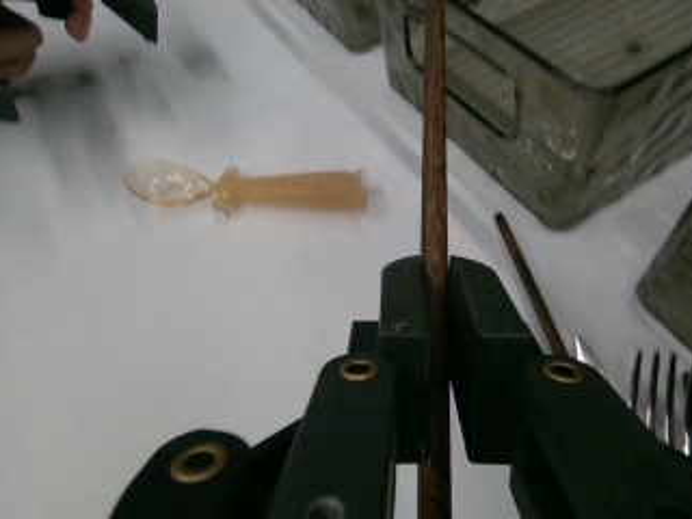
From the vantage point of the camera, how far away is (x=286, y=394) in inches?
7.49

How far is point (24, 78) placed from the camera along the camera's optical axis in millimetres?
374

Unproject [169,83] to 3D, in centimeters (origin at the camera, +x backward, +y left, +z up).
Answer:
(-33.5, 12.1, 12.2)

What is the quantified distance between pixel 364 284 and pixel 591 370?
14.9cm

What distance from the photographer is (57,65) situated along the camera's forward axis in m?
0.376

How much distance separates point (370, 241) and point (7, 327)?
181mm

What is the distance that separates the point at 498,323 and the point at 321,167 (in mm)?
198

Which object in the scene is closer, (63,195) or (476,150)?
(476,150)

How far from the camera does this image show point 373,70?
299 millimetres

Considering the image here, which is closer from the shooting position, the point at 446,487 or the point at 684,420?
the point at 446,487

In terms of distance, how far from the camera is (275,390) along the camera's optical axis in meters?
0.192

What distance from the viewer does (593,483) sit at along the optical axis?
4.6cm

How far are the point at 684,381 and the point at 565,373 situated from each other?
0.433 ft

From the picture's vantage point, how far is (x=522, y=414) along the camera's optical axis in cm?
6.7

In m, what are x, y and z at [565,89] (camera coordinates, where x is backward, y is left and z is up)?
(-0.152, -0.074, 0.057)

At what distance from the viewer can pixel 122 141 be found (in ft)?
1.012

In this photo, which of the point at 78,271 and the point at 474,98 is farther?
the point at 78,271

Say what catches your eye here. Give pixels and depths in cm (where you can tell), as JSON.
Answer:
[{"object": "fork", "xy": [664, 392], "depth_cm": 15.8}, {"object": "single brown chopstick", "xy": [433, 130]}]
